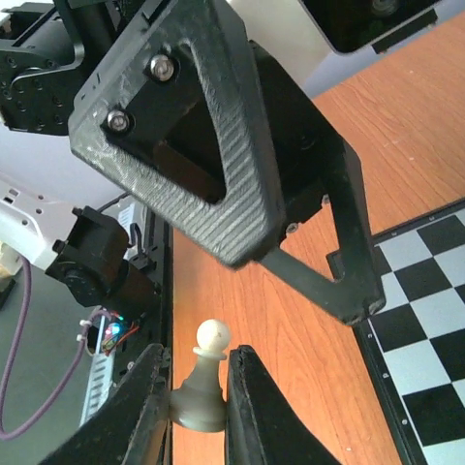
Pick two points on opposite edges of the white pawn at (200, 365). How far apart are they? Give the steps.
Actual size: about 2.4 cm
Opposite edges: (197, 430), (202, 323)
Size in the image = sqrt((202 - 197)^2 + (430 - 323)^2) = 107 px
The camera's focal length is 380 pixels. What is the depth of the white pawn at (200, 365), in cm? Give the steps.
Distance = focal length * actual size / size in the image = 380 * 2.4 / 107 = 8.5 cm
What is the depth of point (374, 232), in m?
0.362
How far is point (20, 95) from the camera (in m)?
0.223
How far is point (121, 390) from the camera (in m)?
0.066
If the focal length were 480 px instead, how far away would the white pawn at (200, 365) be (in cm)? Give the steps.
Distance = focal length * actual size / size in the image = 480 * 2.4 / 107 = 10.8 cm
